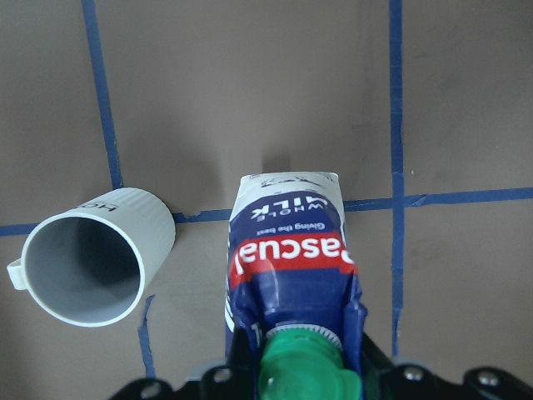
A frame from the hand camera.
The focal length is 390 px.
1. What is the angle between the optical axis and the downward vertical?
Approx. 14 degrees.
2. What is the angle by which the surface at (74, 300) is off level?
Approx. 89 degrees.
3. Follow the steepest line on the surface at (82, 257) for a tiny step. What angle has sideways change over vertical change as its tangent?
Approx. 0 degrees.
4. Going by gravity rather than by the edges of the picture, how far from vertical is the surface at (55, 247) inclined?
Approx. 1 degree.
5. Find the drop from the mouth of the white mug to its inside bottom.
Approx. 9.7 centimeters.
